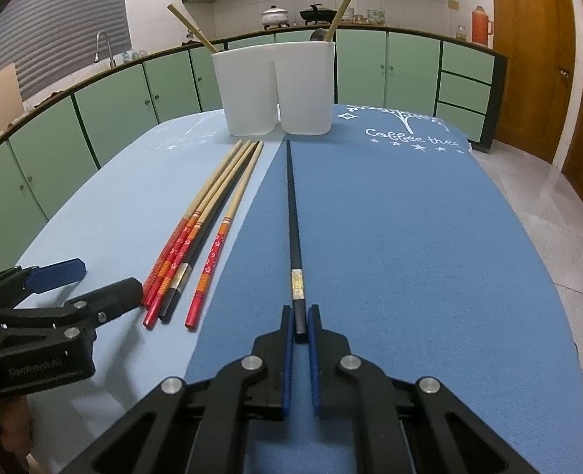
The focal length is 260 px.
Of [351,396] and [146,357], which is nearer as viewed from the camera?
[351,396]

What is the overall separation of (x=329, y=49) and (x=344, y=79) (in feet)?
5.465

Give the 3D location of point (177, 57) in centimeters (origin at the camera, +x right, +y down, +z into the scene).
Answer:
(-80.5, -126.7, 132.8)

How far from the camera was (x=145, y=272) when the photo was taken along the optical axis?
0.161 m

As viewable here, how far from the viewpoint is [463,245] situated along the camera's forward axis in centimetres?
15.3

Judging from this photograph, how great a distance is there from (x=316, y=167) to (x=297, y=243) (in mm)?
108

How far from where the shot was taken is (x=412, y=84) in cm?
137.7

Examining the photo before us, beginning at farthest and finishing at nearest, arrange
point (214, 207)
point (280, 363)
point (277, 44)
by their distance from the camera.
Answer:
point (277, 44), point (214, 207), point (280, 363)

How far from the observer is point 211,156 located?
0.289 meters

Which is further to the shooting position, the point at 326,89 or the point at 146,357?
the point at 326,89

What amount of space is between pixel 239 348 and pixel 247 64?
29.7 cm

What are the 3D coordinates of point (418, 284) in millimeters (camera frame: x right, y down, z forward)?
(75, 27, 135)

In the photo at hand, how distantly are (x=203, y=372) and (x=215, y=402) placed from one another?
57 mm

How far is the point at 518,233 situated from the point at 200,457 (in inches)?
10.00

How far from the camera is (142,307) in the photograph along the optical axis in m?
0.139

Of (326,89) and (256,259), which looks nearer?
(256,259)

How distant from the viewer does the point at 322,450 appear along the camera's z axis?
0.078m

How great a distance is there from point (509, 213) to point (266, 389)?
0.250 m

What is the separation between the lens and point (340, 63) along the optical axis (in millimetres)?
1498

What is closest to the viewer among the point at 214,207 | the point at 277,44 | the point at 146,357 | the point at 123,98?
the point at 146,357

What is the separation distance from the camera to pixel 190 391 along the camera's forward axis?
0.068 metres

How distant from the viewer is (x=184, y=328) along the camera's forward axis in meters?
0.128

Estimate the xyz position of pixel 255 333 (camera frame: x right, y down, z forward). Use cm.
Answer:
(-1.9, 4.9, 12.3)
